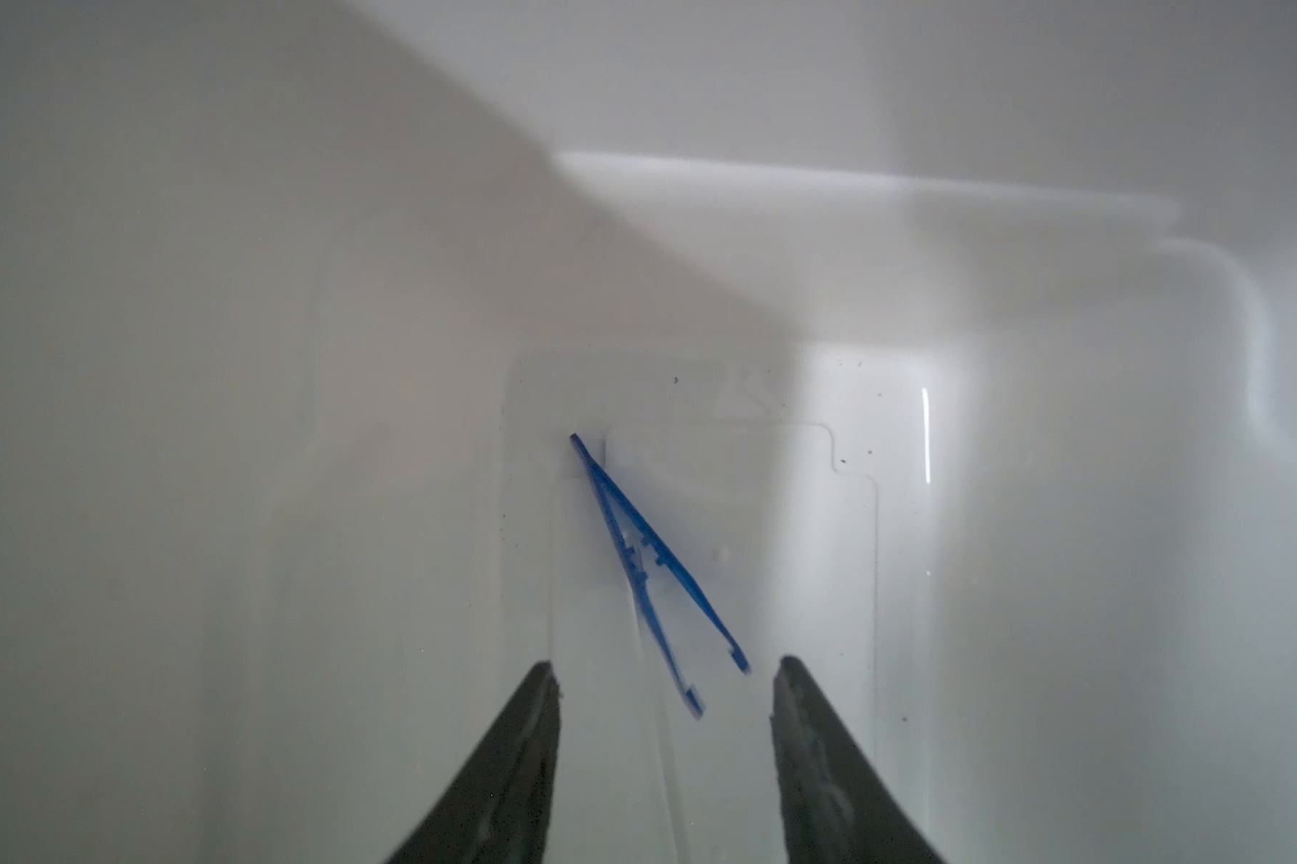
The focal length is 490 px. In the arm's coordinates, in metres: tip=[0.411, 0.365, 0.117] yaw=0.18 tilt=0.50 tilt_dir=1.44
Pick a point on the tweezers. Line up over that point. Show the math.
Tweezers: at (608, 492)
Going straight down, the gripper lands at: (612, 550)
Offset right in the picture: about -0.002 m
Offset up in the picture: about 0.023 m
Picture right, in the arm's axes = (cos(yaw), sin(yaw)) = (cos(0.18), sin(0.18)) = (0.984, 0.179)
Picture up, in the arm's axes = (-sin(yaw), cos(yaw)) = (-0.179, 0.984)
Move = offset right * picture right + offset up * picture up = -0.002 * (0.984, 0.179) + 0.023 * (-0.179, 0.984) = (-0.006, 0.022) m
New position = tip + move = (0.411, 0.365) + (-0.006, 0.022) = (0.405, 0.387) m
Distance to move = sqrt((-0.006)^2 + 0.022^2) = 0.023 m
Lined up before moving (within 0.02 m)? 0.023 >= 0.02, so no
